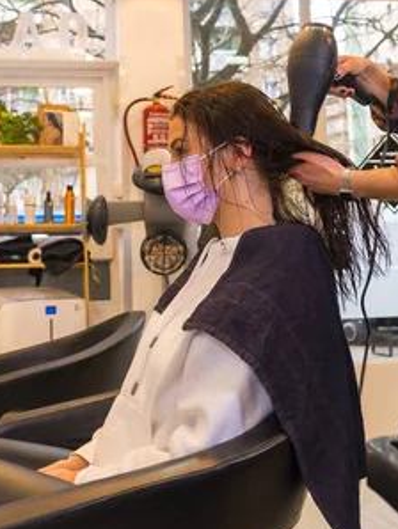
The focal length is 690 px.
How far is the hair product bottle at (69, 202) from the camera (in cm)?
373.4
